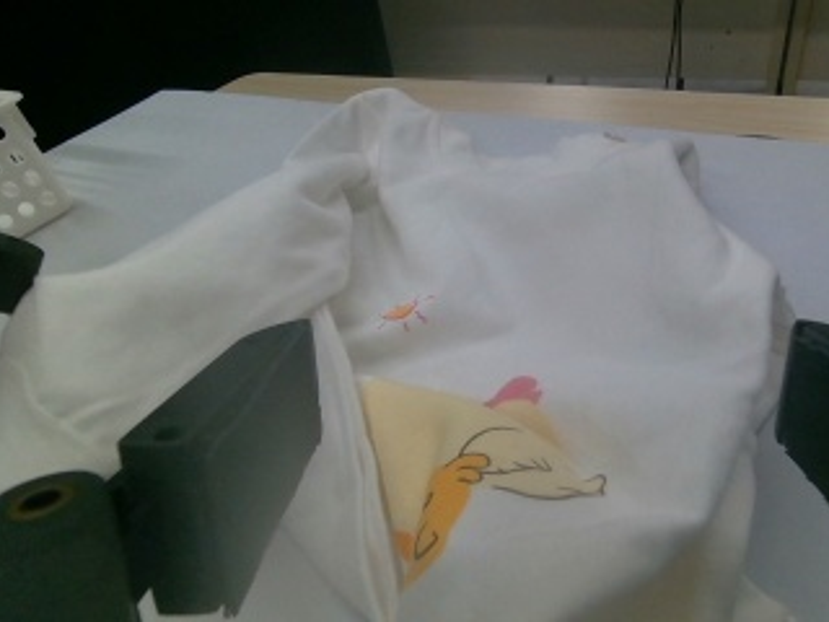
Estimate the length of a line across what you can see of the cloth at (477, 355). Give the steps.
Real span ≈ 23.7 cm
Edge pixels: (1, 355), (773, 355)
Span in pixels = 773 - 1 = 772 px
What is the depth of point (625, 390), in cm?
15.7
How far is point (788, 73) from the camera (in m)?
1.26
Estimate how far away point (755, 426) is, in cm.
14.2
